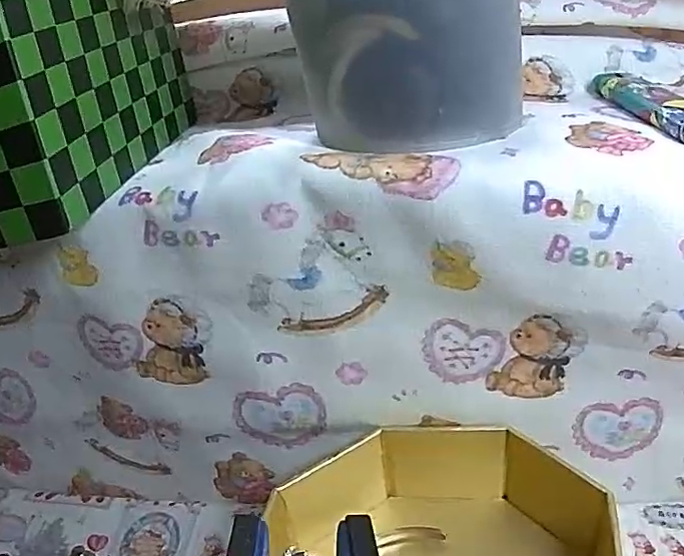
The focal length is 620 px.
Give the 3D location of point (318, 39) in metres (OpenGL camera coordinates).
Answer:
(-0.007, 0.079, -0.193)

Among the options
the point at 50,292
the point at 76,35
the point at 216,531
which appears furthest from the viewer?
the point at 216,531

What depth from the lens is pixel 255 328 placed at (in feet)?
0.71

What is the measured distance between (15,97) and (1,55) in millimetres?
14

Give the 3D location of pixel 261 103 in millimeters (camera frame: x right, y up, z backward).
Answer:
(-37, 85, -287)

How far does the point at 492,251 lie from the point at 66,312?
0.518ft

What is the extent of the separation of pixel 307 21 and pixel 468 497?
19.1 cm

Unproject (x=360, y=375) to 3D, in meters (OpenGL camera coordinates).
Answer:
(0.007, -0.035, -0.221)

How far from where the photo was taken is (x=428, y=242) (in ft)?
0.63

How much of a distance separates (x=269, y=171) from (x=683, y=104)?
0.15 metres

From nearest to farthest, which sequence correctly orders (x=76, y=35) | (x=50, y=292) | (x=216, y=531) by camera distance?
(x=76, y=35)
(x=50, y=292)
(x=216, y=531)

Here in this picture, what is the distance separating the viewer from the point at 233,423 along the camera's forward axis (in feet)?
0.78

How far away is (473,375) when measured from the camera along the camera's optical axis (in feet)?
0.70

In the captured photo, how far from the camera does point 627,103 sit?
0.22m

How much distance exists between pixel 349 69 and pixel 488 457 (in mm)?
151

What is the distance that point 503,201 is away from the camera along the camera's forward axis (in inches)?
7.03

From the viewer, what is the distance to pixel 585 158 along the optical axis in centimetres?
17.9

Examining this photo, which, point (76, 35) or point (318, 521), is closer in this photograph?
point (76, 35)

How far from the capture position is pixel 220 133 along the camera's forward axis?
24.7 cm

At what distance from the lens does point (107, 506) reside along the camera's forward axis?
0.857 ft

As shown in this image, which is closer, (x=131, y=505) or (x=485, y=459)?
(x=485, y=459)

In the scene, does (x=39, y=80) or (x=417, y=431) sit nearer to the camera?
(x=39, y=80)
